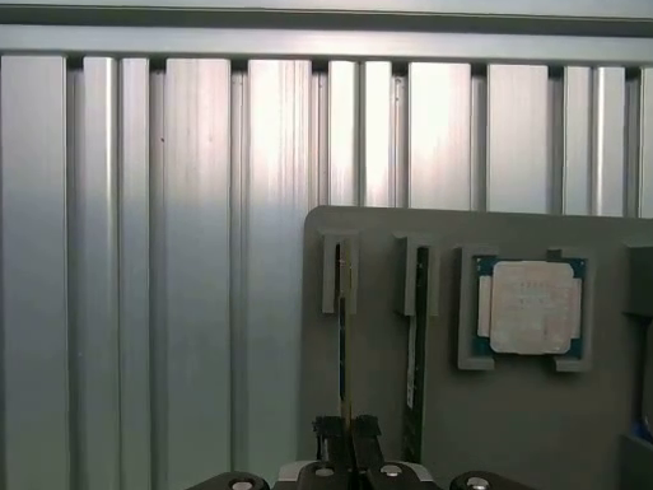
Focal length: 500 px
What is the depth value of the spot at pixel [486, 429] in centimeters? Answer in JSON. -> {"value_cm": 23.9}
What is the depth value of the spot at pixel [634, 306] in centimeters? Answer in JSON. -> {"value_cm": 24.1}
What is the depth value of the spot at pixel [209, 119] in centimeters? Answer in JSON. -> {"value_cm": 25.1}
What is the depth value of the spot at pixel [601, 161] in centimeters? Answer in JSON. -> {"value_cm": 25.7}
